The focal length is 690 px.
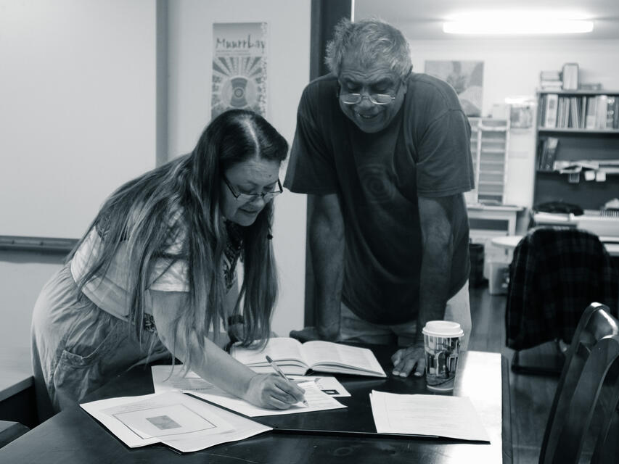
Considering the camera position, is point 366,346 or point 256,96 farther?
point 256,96

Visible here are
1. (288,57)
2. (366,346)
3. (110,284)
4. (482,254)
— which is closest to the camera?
(110,284)

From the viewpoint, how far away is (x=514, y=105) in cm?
736

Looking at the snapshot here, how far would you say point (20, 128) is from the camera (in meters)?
3.04

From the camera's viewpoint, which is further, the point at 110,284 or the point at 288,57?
the point at 288,57

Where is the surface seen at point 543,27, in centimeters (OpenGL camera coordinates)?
(225, 197, -662)

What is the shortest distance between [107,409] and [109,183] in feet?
6.20

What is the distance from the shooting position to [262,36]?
2.81m

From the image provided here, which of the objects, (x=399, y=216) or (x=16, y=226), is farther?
(x=16, y=226)

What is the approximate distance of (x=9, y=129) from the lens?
3.05 meters

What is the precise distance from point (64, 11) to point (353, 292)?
1860 millimetres

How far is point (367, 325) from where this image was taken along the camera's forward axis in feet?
6.79

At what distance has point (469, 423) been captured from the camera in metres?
1.25

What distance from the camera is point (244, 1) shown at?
2821 millimetres

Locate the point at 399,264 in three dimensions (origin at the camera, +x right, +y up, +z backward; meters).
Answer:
(0.26, -0.10, -1.99)

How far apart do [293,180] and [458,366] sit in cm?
69

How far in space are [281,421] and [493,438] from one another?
367 millimetres

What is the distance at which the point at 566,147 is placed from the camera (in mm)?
7249

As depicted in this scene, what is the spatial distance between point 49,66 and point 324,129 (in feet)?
5.38

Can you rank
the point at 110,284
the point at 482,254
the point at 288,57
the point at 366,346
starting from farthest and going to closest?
the point at 482,254
the point at 288,57
the point at 366,346
the point at 110,284

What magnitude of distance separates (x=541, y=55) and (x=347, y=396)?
6811 millimetres

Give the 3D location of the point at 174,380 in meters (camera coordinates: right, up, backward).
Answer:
(-0.29, -0.31, -1.45)

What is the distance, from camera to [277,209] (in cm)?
287
